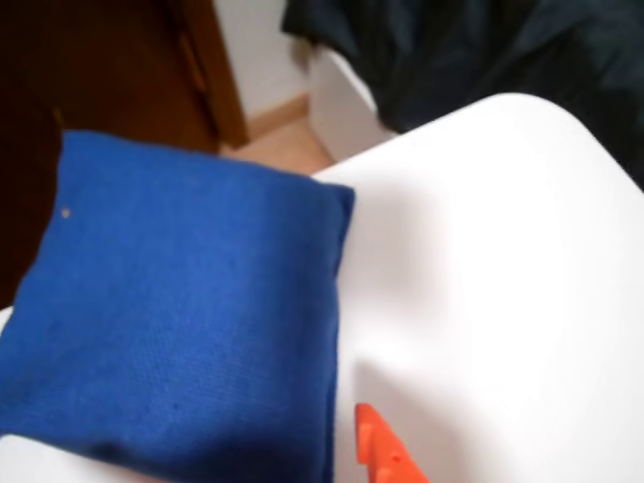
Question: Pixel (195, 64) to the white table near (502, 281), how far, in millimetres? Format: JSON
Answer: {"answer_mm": 610}

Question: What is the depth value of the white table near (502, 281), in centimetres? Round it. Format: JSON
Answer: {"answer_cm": 12}

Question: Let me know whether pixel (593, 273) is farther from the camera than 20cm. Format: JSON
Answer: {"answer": false}

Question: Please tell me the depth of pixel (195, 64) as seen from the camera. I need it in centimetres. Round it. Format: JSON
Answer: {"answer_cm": 57}

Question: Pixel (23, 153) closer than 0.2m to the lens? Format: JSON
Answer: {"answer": false}

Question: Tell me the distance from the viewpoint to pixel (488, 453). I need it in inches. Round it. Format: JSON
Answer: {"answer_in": 4}

